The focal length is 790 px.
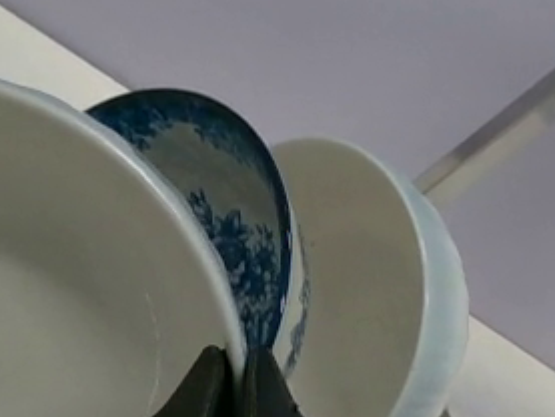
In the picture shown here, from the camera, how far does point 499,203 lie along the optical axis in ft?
1.66

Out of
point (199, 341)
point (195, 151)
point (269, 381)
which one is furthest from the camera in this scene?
point (195, 151)

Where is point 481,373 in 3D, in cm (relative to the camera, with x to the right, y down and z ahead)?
(13.9, 11.3, 52.9)

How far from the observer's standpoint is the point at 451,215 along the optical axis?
1.678ft

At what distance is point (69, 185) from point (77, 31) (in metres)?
0.31

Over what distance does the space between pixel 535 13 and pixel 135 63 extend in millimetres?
220

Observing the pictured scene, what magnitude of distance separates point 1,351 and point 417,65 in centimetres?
33.5

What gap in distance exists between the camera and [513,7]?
42.8cm

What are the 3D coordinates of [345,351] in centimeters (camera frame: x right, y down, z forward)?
(2.0, 4.3, 23.3)

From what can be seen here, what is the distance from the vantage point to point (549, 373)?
0.60m

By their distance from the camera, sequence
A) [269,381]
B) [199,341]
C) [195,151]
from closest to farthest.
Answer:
[269,381] → [199,341] → [195,151]

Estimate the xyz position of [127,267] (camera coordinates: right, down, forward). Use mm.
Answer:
(-30, 12, 155)

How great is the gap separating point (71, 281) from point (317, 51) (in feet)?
1.00

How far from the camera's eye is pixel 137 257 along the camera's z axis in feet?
0.50

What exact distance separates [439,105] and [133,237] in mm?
343

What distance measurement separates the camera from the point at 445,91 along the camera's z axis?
459 mm

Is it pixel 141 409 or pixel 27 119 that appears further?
pixel 141 409

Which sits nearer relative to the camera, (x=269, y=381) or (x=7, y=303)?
(x=269, y=381)

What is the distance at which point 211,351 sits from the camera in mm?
138

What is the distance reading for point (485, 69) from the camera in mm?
450

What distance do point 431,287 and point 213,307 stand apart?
9.8cm

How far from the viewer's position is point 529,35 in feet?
1.44
